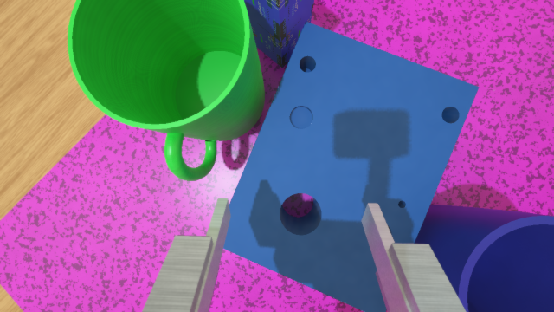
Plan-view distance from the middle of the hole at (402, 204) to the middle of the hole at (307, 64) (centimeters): 13 cm
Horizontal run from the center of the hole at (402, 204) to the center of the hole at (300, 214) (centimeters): 8 cm
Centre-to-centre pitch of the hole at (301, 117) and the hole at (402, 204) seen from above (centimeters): 10 cm
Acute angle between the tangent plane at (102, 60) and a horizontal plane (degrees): 89°
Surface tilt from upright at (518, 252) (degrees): 7°
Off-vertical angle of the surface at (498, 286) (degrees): 7°
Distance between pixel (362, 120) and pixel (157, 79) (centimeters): 18 cm
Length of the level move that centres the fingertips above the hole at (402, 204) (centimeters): 8 cm
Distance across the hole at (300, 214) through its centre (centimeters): 3 cm
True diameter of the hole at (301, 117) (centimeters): 2 cm
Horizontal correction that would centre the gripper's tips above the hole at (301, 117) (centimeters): 6 cm
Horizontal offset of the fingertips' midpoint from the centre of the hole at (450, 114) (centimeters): 13 cm
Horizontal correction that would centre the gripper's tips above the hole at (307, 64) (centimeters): 10 cm
